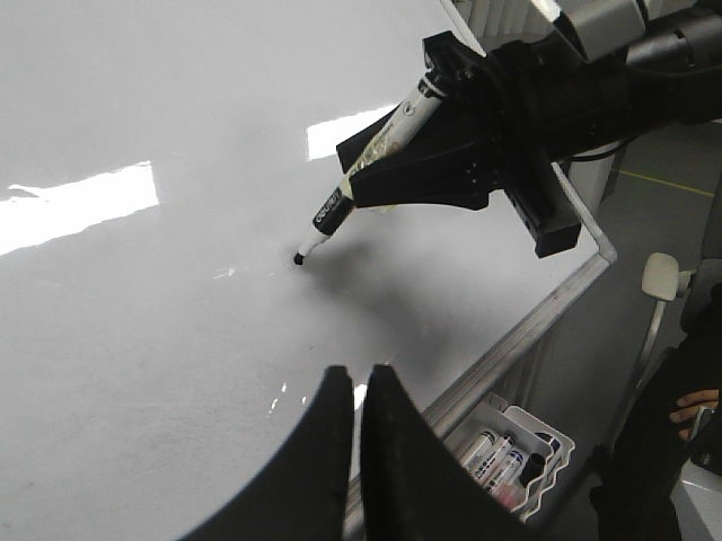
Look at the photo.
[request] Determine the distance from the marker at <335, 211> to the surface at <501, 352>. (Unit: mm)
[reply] 172
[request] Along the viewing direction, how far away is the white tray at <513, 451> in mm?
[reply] 534
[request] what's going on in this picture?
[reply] a black robot hand is holding a marker with its tip near a whiteboard, with a small tray of markers below and part of a person at the right.
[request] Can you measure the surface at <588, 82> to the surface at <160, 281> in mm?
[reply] 242
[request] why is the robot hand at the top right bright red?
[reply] it isn't red, the robot hand is black.
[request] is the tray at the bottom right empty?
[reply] no, it has a few markers in it.
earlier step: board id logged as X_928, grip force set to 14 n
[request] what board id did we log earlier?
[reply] it was X_928
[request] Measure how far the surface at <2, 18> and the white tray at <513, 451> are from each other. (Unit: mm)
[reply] 517
